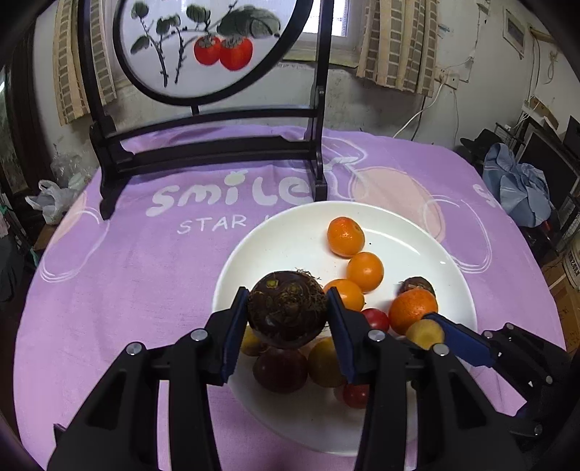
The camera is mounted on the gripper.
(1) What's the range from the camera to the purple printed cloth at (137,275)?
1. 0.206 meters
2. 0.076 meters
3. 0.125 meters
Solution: 1.
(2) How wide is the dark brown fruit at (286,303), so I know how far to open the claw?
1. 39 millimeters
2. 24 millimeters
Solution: 1.
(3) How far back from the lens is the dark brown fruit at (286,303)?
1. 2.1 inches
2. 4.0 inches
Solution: 2.
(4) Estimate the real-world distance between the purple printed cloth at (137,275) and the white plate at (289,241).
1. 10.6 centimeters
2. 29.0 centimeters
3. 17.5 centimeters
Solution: 3.
